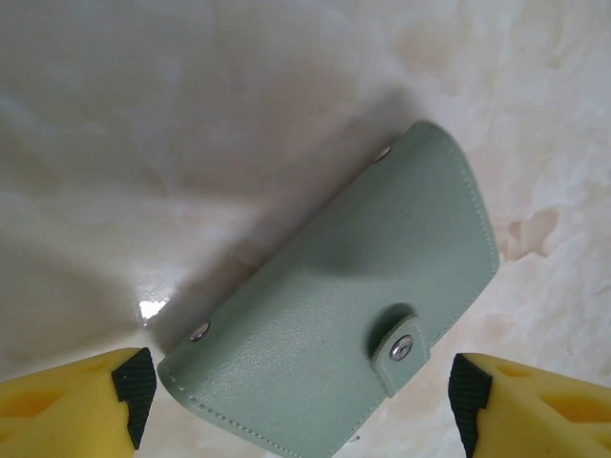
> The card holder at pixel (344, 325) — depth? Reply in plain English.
Looks like 112 mm.
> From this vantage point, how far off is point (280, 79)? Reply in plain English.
Looks like 98 mm.
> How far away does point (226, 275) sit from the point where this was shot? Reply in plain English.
Close to 110 mm.
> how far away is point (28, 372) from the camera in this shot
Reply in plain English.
Point (28, 372) sits about 93 mm away.
